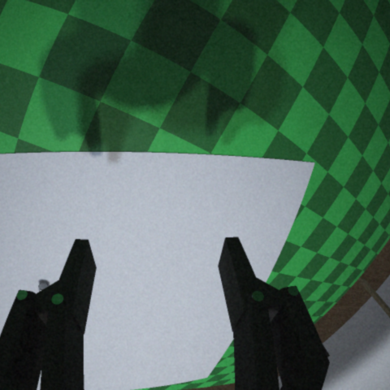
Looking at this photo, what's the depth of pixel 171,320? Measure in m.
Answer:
0.258m
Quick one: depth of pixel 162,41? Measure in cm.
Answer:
12.6cm
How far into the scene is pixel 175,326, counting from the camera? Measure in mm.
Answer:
267mm
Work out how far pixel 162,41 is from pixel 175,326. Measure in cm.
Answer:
28.1cm
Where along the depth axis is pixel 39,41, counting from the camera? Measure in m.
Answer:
0.102m
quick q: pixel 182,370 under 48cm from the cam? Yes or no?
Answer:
yes
